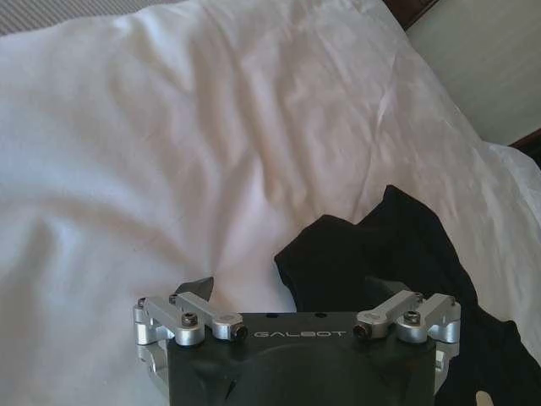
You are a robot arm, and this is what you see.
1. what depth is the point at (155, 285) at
about 17.9 cm
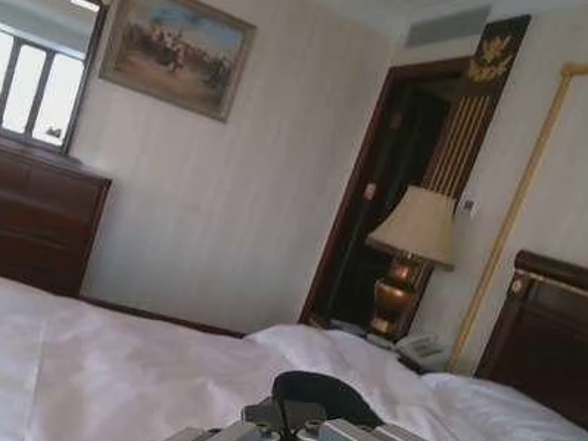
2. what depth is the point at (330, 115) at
about 387.2 cm
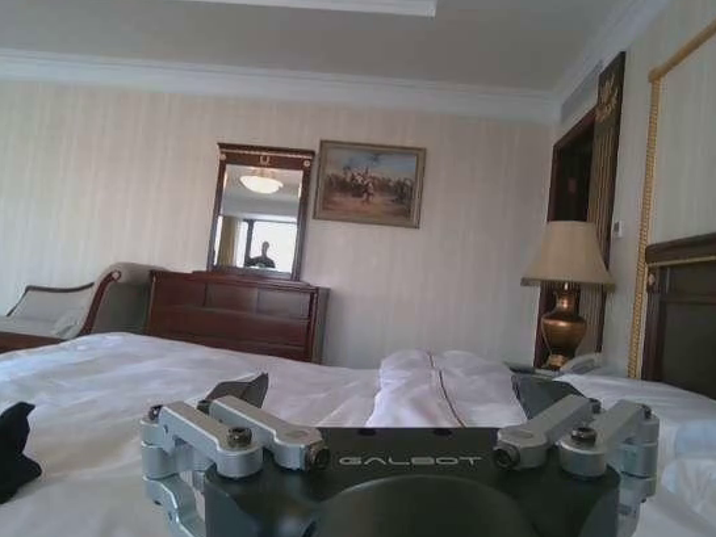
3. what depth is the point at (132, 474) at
about 69.6 cm
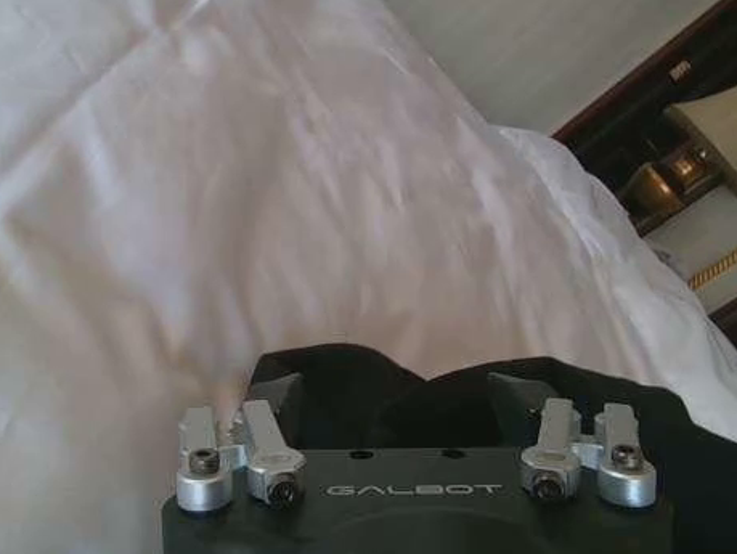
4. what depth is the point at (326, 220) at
about 39.1 cm
